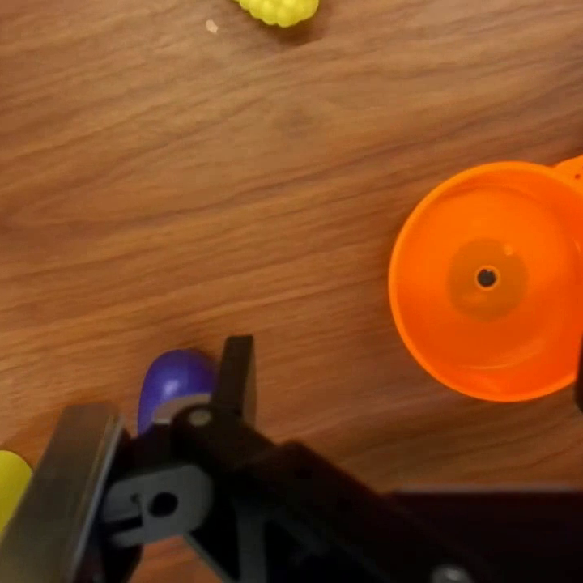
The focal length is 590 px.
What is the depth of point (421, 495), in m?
0.10
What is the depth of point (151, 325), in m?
0.27
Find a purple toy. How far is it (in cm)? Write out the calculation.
Location: (180, 373)
Edge pixels: (139, 401), (210, 359)
Span in the image = √((210 − 139)² + (401 − 359)²) = 82 px
Physical span ≈ 3.4 cm
Distance = focal length × physical span ÷ span in the image = 590 × 3.4 ÷ 82 = 24.5 cm
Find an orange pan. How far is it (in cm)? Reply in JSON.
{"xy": [508, 270], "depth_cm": 25.2}
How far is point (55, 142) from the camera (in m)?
0.26
